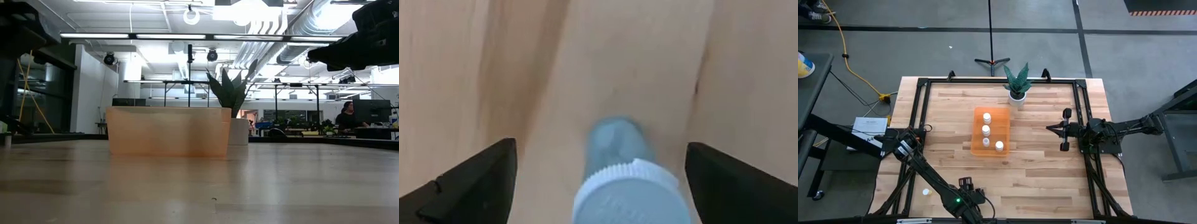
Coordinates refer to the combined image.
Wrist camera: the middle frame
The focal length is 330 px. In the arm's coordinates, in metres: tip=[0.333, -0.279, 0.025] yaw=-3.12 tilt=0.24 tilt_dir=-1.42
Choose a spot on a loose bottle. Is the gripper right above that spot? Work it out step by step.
Loose bottle: at (628, 206)
Spot straight below the gripper: (607, 158)
Error right in the picture ≈ 0.004 m
Error up in the picture ≈ -0.003 m
Picture right, in the arm's axes = (cos(yaw), sin(yaw)) = (cos(-3.12), sin(-3.12)) = (-1.000, -0.022)
Picture up, in the arm's axes = (-sin(yaw), cos(yaw)) = (0.022, -1.000)
Move = error right · picture right + error up · picture up = 0.004 · (-1.000, -0.022) + (-0.003) · (0.022, -1.000) = (-0.004, 0.003) m
New position = tip + move = (0.333, -0.279) + (-0.004, 0.003) = (0.329, -0.276) m
Distance to move = √((-0.004)² + 0.003²) = 0.005 m
Lined up (within 0.02 m)? 0.005 < 0.02, so yes
